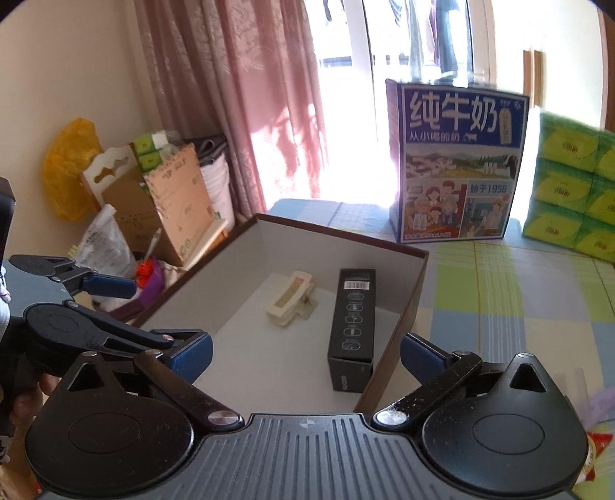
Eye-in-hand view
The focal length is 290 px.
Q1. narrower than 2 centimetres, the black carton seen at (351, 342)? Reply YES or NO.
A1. NO.

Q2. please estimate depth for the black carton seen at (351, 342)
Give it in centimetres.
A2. ~26.2 centimetres.

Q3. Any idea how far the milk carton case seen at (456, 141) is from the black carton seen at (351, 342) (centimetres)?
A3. ~30.9 centimetres.

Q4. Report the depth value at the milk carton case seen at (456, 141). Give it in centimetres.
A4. ~34.0 centimetres.

